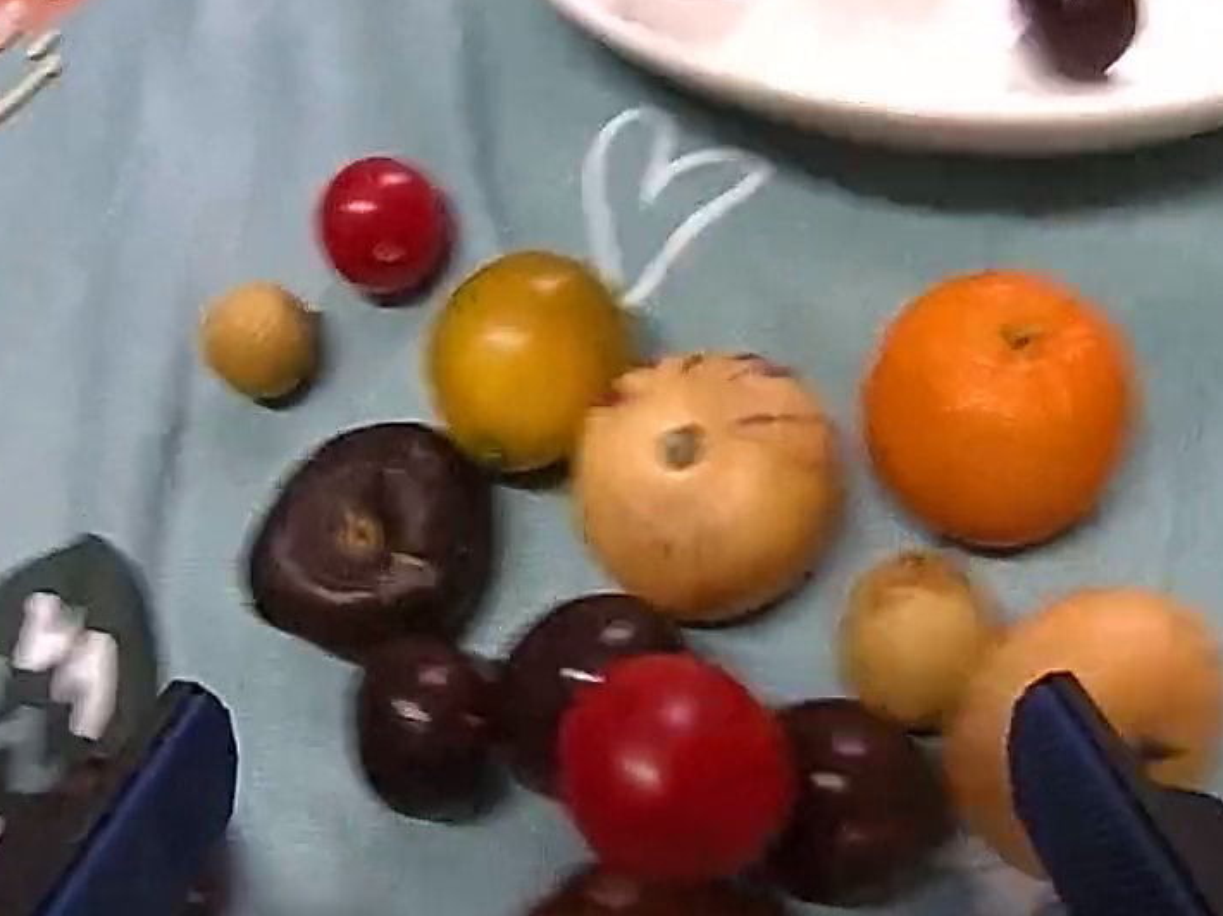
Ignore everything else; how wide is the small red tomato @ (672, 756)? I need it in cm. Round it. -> It measures about 3 centimeters.
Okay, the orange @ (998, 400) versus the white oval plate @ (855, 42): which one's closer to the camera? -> Pretty sure it's the orange.
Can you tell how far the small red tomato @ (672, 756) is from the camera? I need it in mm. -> Approximately 127 millimeters.
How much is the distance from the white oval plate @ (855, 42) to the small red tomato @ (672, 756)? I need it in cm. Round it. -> Straight line: 17 centimeters.
